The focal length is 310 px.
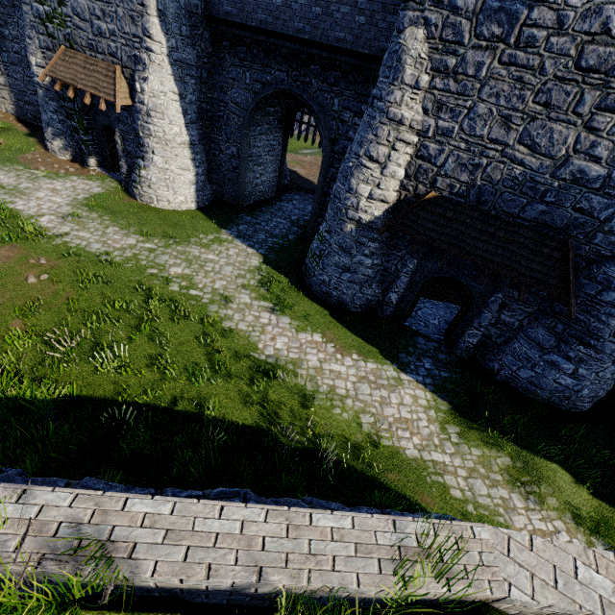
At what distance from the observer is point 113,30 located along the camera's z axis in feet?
44.7

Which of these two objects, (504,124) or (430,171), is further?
(430,171)

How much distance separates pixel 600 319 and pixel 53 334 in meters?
16.2

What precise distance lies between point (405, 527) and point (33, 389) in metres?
7.96

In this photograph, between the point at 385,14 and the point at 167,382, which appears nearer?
the point at 167,382

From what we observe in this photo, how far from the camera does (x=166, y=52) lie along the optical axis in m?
13.4

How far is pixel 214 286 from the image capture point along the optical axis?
12555mm

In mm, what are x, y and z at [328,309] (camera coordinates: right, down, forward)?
(866, 101, 12891)

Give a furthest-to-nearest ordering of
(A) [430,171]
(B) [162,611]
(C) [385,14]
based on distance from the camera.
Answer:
(C) [385,14] → (A) [430,171] → (B) [162,611]

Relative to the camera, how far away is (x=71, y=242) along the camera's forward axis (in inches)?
508

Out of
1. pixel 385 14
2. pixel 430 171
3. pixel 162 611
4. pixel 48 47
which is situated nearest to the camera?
pixel 162 611

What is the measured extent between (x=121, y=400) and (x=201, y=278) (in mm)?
5978

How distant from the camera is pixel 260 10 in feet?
42.1

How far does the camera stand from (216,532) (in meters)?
2.41

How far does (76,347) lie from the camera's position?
8.72m

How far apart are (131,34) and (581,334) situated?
20795mm

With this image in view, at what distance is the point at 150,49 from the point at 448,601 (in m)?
18.9

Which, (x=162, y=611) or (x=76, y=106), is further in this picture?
(x=76, y=106)

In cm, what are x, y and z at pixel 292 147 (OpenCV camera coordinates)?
(-183, -1971, 3788)

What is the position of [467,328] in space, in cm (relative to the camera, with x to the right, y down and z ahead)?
(621, 80, 1194)

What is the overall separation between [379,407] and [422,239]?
5.65 meters

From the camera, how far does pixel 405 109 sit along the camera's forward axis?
9406 millimetres

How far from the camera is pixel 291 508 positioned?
2637 millimetres
